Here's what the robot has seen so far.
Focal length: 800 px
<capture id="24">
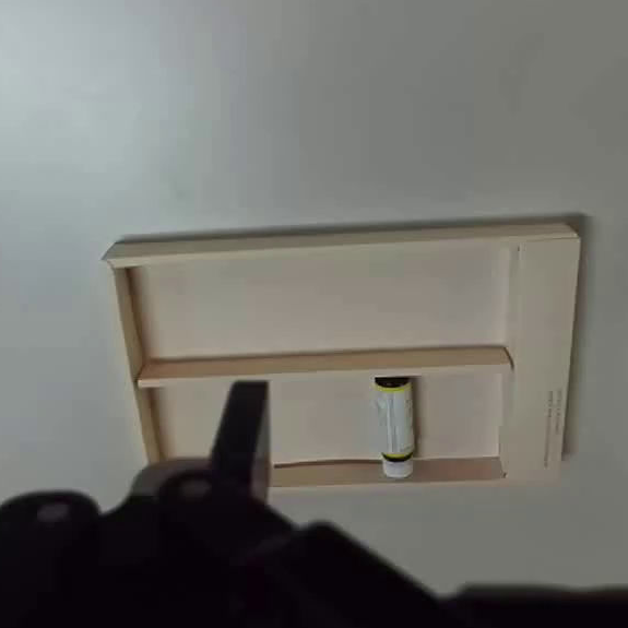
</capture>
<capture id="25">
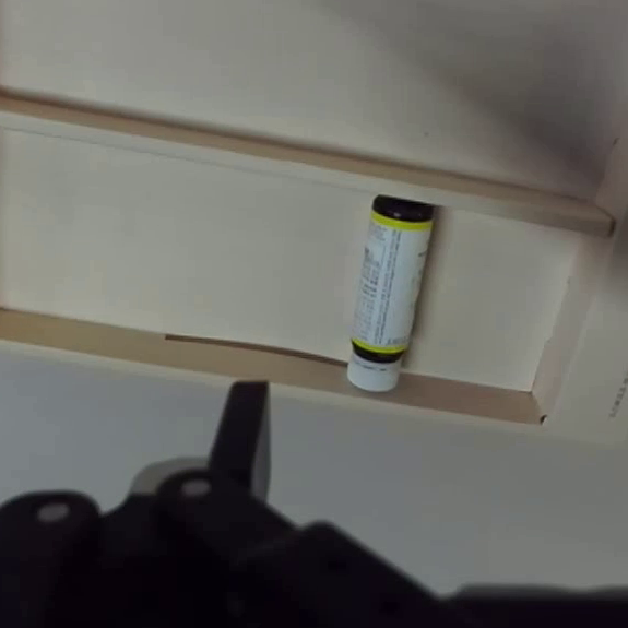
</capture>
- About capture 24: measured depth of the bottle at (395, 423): 53.2 centimeters.
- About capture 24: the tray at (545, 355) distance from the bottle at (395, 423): 10.7 centimeters.
